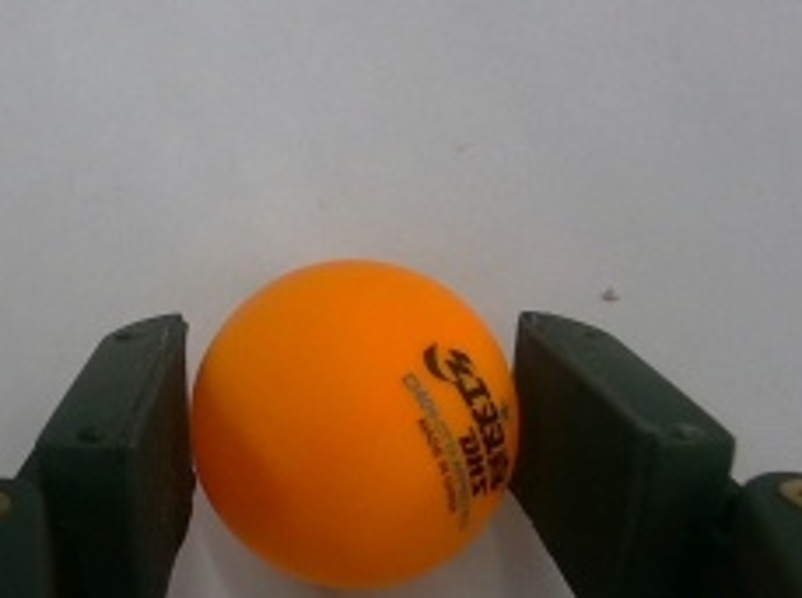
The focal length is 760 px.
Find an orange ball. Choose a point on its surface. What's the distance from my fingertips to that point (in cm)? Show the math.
Where the fingertips would meet: at (356, 435), depth ~ 11.2 cm
Orange ball: at (351, 410), depth ~ 7.7 cm
Ahead = object depth - fingertip depth = 7.7 - 11.2 = -3.5 cm
Right of the fingertips ~ -0.3 cm
Down from the fingertips ~ -0.5 cm
Total distance = sqrt(ahead**2 + right**2 + down**2) = sqrt((-3.5)**2 + (-0.3)**2 + (-0.5)**2) = 3.5 cm
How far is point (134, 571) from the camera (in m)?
0.074
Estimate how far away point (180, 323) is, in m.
0.100
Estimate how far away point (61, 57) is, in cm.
13.4
